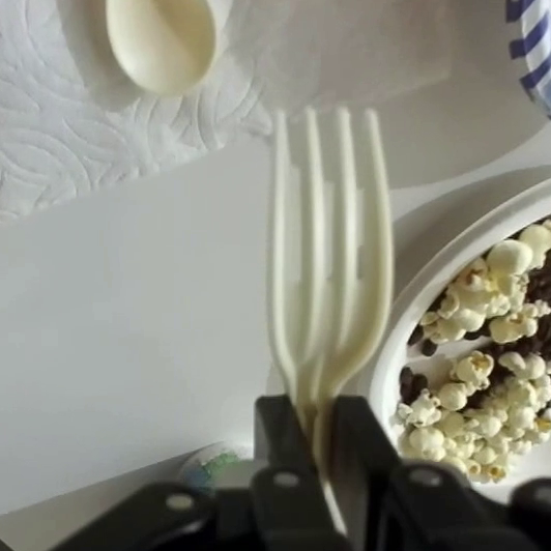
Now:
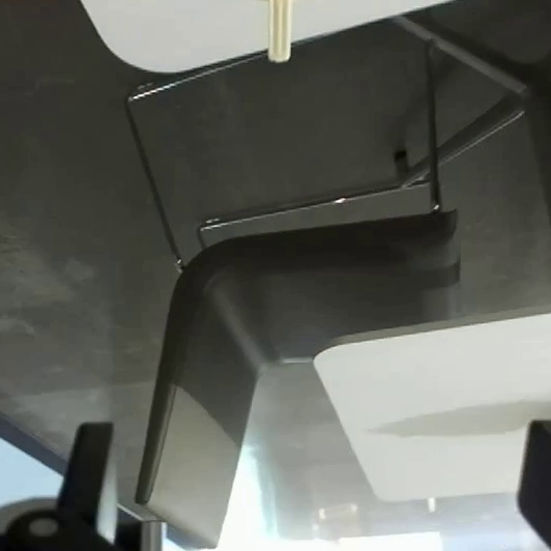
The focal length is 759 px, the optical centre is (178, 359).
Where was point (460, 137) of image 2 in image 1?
hidden
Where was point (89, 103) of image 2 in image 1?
hidden
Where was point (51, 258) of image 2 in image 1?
out of view
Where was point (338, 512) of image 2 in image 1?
out of view
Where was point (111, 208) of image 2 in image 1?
out of view
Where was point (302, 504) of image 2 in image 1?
out of view
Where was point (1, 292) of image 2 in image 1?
out of view
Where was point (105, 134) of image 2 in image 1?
hidden
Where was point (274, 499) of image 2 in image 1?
out of view
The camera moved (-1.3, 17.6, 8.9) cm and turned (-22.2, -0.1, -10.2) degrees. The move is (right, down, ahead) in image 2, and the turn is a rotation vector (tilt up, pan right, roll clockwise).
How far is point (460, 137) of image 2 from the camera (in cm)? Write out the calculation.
In image 1: hidden, so can't triangulate
Estimated depth ≈ 154.8 cm
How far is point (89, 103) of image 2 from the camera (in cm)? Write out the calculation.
In image 1: hidden, so can't triangulate
Estimated depth ≈ 152.6 cm
